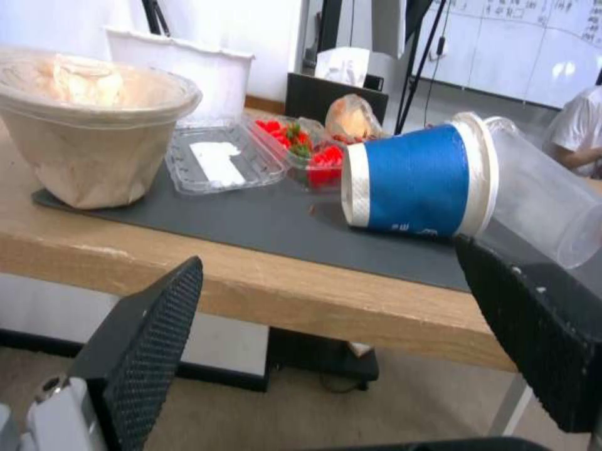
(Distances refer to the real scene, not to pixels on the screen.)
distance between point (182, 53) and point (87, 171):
243 millimeters
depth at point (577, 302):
73 millimeters
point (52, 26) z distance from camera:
721 millimeters
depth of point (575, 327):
66 millimeters
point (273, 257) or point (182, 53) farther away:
point (182, 53)
